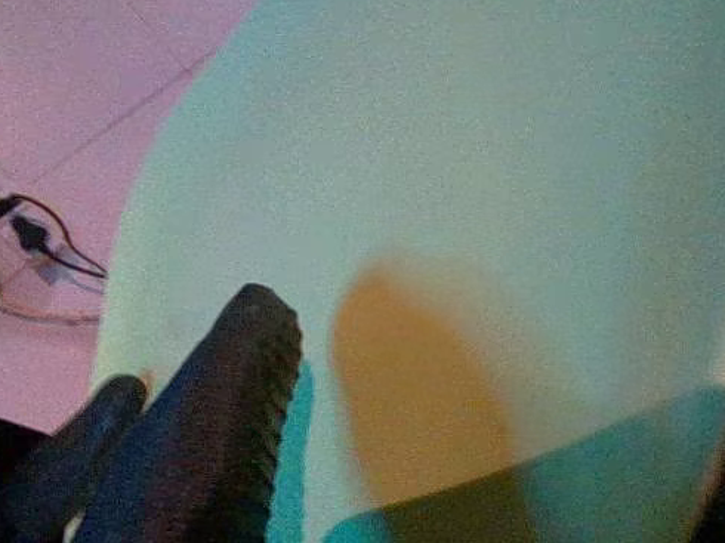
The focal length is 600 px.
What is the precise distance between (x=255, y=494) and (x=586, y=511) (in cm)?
3.6

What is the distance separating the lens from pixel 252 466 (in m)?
0.066

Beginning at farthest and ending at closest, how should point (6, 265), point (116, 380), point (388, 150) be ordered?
point (6, 265) > point (116, 380) > point (388, 150)

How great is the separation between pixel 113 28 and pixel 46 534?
78.7 centimetres

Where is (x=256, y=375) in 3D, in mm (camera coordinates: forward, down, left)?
(75, 13, 14)

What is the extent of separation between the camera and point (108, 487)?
6.4 centimetres

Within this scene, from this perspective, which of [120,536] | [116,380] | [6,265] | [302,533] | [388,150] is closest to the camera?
[120,536]

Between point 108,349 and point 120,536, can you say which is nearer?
point 120,536

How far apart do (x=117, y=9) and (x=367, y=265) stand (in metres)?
0.856

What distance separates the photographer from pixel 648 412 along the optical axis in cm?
6.3

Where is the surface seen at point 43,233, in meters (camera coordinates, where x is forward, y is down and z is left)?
(0.735, -0.049, 0.402)

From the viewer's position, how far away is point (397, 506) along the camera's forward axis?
3.61 inches

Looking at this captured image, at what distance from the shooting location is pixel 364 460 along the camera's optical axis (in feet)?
0.329

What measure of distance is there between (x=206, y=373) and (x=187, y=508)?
18 millimetres

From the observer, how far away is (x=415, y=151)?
120 millimetres

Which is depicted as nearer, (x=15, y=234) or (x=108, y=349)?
(x=108, y=349)

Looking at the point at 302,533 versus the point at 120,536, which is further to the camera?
the point at 302,533

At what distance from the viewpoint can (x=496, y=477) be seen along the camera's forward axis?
0.077 m

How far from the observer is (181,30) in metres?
0.842

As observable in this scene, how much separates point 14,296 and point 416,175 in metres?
0.779

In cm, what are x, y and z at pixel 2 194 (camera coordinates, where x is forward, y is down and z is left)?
(75.0, -9.9, 46.4)

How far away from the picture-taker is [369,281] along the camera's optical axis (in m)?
0.118

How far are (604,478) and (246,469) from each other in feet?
0.127
